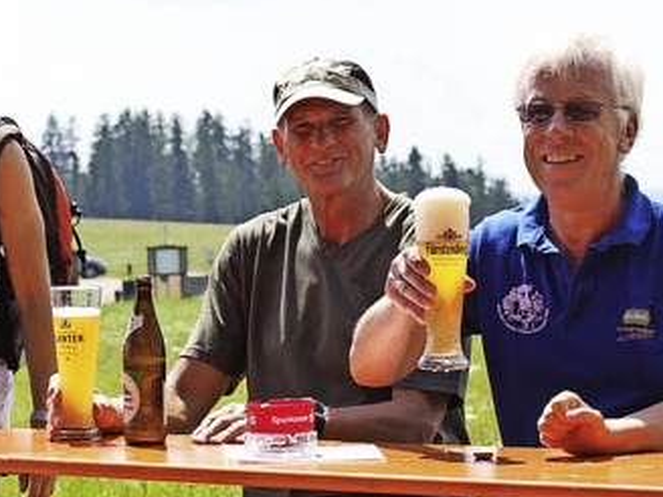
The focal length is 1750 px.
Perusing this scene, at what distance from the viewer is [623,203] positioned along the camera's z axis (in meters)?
4.45

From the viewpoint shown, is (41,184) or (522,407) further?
(41,184)

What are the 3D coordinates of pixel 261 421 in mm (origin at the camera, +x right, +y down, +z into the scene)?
(-153, 379, 3831)

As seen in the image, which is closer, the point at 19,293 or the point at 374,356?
the point at 374,356

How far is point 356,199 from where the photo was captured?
4.63 metres

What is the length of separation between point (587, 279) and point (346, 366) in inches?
26.8

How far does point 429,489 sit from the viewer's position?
343cm

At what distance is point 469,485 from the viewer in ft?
11.0

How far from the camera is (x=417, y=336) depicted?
4.22m

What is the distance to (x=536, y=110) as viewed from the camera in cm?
428

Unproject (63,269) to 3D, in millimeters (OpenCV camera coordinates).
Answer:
(-835, 66, 5450)

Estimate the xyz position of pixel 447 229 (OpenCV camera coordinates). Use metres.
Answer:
(0.25, -0.04, 3.72)

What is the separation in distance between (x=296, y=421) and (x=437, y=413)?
2.31 ft

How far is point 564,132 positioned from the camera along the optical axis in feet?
14.0

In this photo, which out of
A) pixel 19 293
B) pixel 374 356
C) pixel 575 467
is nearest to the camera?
pixel 575 467

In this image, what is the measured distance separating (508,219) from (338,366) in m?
0.59

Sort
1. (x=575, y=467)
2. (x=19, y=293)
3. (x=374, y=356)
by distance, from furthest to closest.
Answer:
(x=19, y=293), (x=374, y=356), (x=575, y=467)

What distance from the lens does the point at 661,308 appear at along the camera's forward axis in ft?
14.1

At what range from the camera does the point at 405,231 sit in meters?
4.59

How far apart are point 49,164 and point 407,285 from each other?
1877 millimetres

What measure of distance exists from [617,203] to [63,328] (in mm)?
1421

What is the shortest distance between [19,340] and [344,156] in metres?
1.36

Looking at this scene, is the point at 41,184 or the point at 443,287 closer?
the point at 443,287
